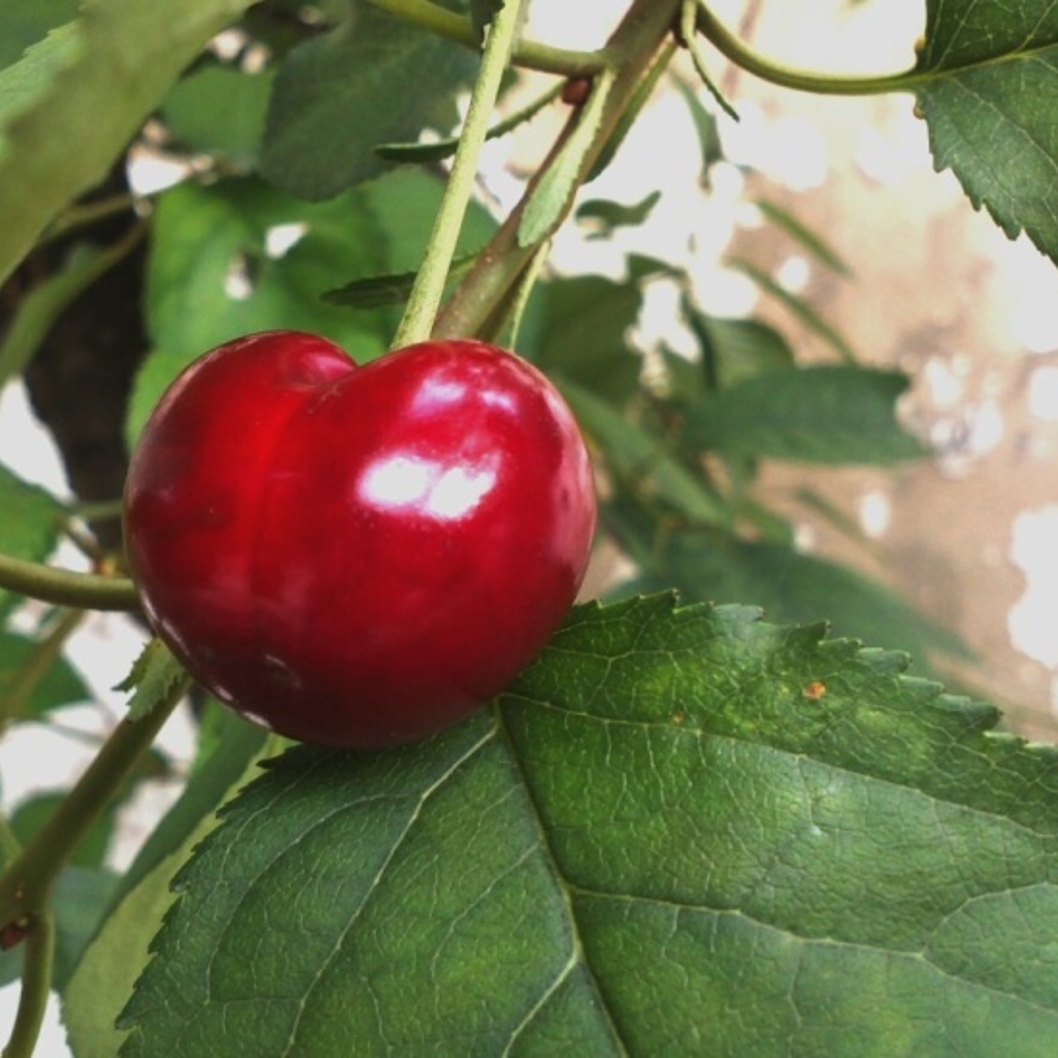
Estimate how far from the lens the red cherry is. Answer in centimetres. 9.1cm.
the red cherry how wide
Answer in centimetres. 2.1cm.
